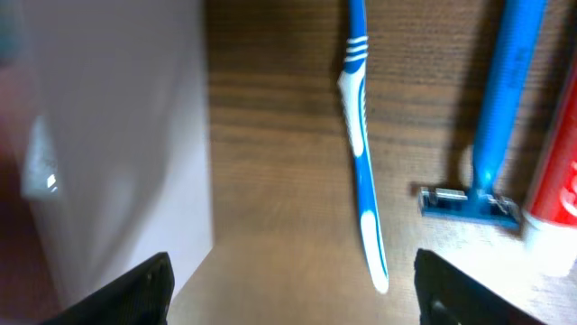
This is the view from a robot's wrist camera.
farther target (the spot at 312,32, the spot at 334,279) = The spot at 334,279.
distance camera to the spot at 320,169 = 16.1 cm.
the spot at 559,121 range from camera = 12.0 cm.
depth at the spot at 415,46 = 13.3 cm.
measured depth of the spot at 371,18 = 13.4 cm.
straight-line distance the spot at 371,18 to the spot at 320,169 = 7.8 cm.
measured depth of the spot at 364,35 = 13.2 cm.
